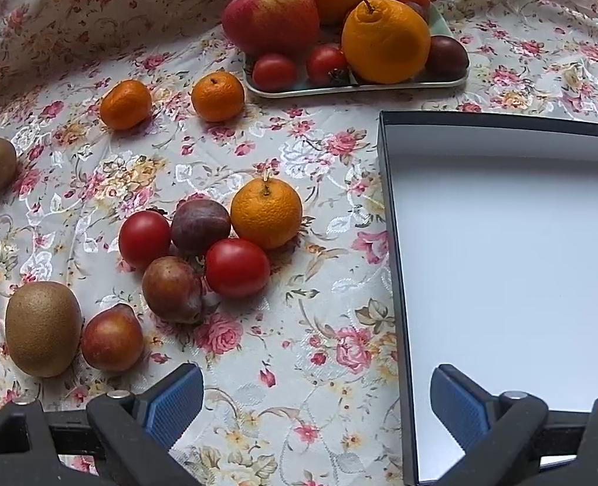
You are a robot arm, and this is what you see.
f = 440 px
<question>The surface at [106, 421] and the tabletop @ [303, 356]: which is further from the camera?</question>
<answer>That's the tabletop @ [303, 356].</answer>
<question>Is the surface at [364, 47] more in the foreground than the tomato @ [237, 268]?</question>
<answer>Nope.</answer>
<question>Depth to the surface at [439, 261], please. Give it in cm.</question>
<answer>I'd estimate 25.3 cm.</answer>
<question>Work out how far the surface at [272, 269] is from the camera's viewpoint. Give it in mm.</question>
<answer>Maybe 261 mm.</answer>
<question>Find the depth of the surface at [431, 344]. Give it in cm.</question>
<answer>Roughly 23.0 cm from the viewpoint.</answer>
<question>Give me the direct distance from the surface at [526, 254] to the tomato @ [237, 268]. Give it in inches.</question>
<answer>Roughly 7.0 in.</answer>
